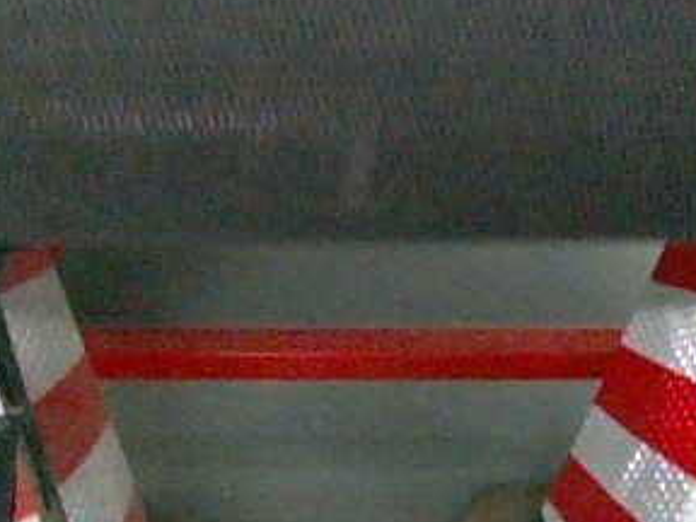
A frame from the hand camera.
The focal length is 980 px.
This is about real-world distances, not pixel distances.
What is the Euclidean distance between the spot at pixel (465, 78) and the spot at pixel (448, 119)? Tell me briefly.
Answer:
0.6 centimetres or so.
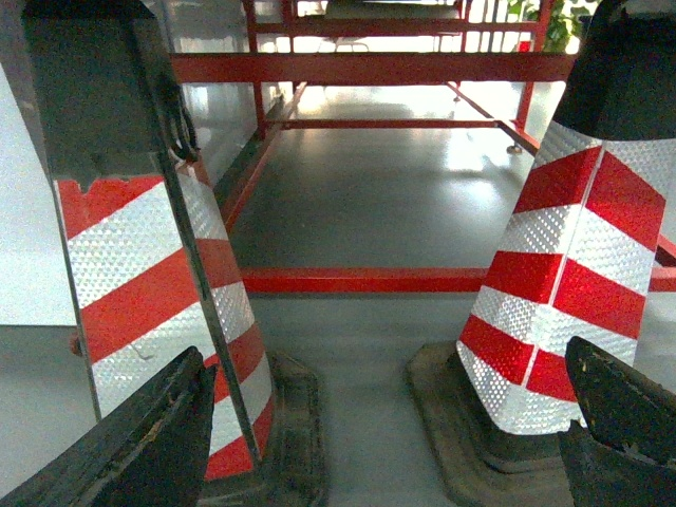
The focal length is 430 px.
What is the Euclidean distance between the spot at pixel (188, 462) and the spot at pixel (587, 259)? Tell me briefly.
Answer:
53.1 centimetres or so.
